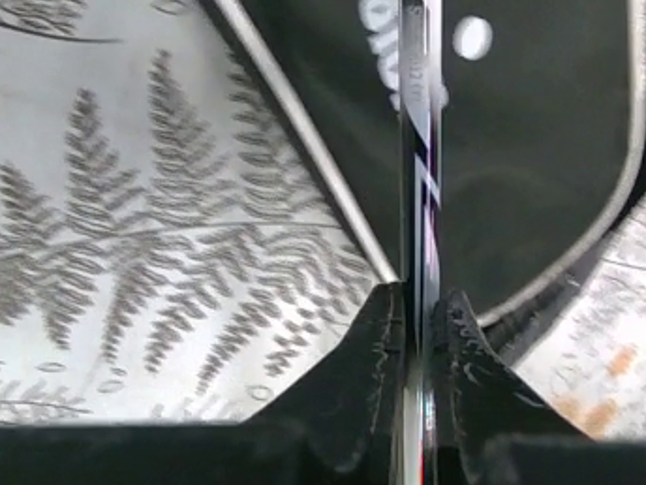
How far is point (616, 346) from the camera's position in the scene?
1.127 feet

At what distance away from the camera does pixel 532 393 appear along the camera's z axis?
0.09m

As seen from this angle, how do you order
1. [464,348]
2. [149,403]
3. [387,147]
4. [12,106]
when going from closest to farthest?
[464,348] → [12,106] → [387,147] → [149,403]

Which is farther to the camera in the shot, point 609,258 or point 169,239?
point 609,258

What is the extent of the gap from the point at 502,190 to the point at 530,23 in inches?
1.91

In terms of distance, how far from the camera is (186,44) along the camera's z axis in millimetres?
162

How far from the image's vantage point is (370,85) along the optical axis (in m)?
0.17

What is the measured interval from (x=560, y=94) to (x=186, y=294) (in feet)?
0.39

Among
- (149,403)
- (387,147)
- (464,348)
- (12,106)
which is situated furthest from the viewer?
(149,403)

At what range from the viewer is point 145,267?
18.3 cm

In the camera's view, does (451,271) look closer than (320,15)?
No

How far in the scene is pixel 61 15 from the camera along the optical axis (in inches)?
5.75

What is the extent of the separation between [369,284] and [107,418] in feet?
0.27

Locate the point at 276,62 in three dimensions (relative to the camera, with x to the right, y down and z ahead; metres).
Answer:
(-0.009, -0.038, 0.155)

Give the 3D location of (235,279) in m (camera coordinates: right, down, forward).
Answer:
(-0.022, 0.009, 0.199)

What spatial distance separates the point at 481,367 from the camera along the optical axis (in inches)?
3.91

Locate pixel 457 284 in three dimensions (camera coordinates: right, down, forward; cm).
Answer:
(4.0, 1.3, 21.6)

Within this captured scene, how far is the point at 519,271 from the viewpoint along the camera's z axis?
0.753ft

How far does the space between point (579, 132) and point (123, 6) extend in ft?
0.44

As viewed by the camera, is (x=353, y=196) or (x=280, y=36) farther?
(x=353, y=196)

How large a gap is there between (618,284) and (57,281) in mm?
241

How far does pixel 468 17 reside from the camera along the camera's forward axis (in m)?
0.18

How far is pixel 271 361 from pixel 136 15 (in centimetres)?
10.7
